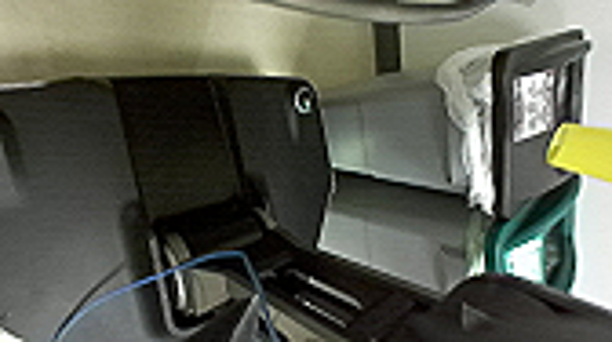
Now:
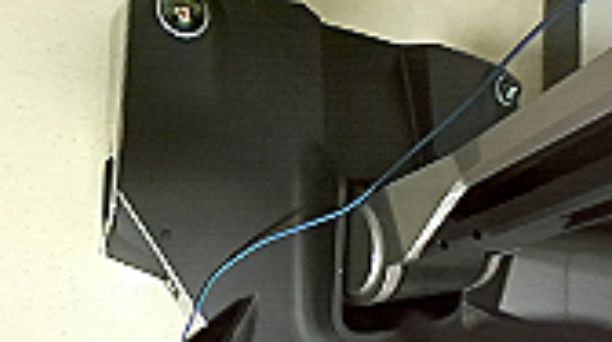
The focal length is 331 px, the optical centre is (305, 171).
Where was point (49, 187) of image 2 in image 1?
out of view
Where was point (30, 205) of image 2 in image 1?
out of view
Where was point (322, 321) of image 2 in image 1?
[160, 333]
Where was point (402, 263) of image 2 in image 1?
[201, 290]
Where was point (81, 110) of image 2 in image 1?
out of view
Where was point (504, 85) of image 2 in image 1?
[300, 99]
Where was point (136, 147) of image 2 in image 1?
out of view
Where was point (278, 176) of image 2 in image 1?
[100, 242]
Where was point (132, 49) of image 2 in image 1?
out of view
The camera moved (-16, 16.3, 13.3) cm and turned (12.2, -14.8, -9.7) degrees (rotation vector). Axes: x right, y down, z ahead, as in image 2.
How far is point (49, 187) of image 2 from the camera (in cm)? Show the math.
In image 1: out of view, so can't triangulate
Depth ≈ 54.7 cm
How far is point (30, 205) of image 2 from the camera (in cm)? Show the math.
In image 1: out of view, so can't triangulate
Depth ≈ 53.7 cm
